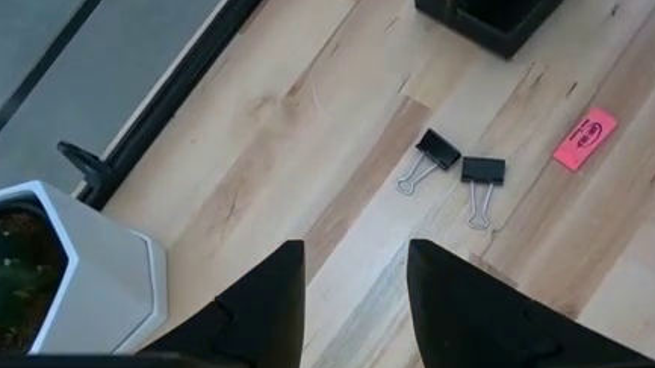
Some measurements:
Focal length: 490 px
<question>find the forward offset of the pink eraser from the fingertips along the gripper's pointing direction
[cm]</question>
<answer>27.0</answer>
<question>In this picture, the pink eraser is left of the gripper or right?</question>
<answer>right</answer>
